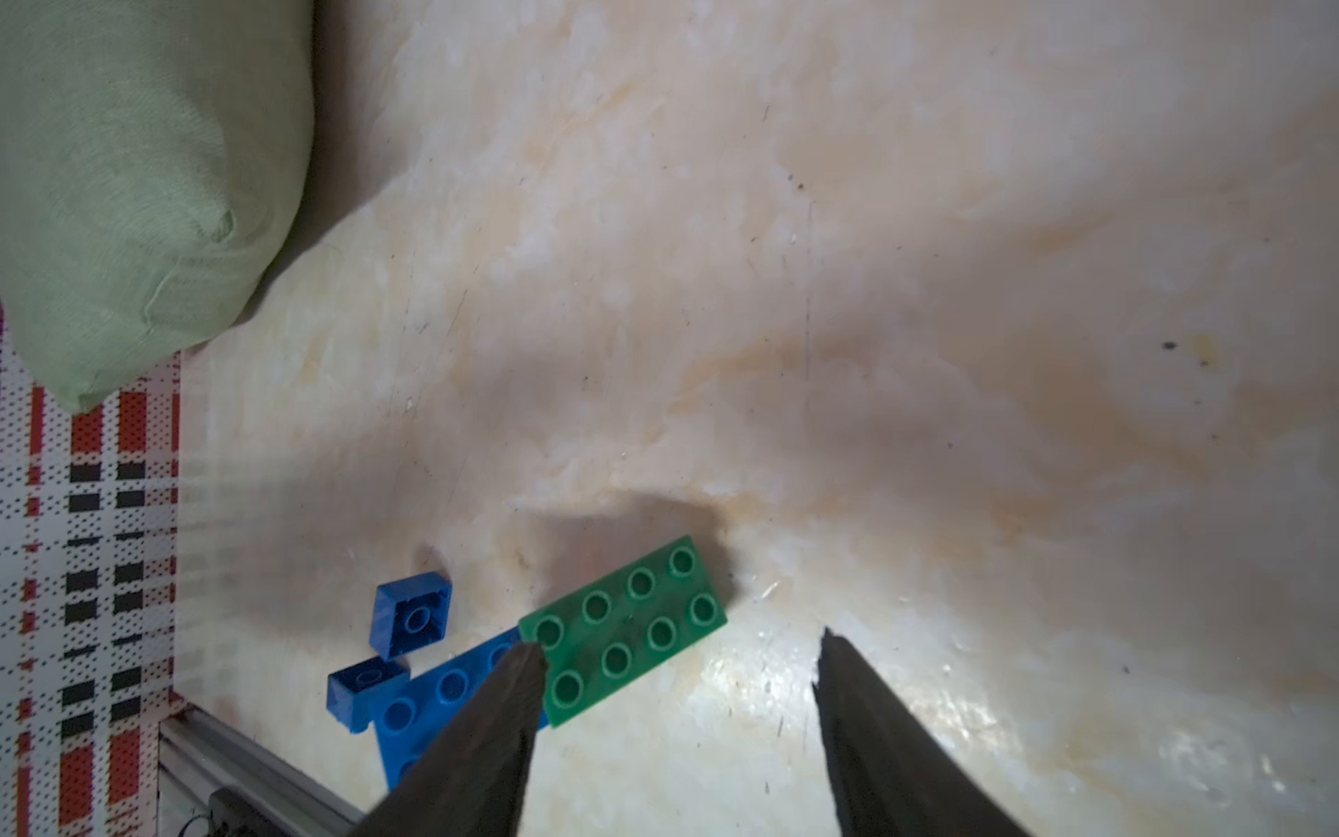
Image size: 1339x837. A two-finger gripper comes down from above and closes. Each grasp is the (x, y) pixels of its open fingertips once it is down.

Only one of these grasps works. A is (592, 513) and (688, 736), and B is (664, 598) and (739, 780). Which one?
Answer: A

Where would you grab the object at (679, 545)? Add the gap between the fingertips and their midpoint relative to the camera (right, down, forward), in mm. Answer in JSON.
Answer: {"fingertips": [[613, 536], [676, 697]], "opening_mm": 54, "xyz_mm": [-11, 66, 165]}

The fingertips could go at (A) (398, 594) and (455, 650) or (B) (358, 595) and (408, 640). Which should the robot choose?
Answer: A

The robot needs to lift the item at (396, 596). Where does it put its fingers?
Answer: [[418, 669], [444, 555]]

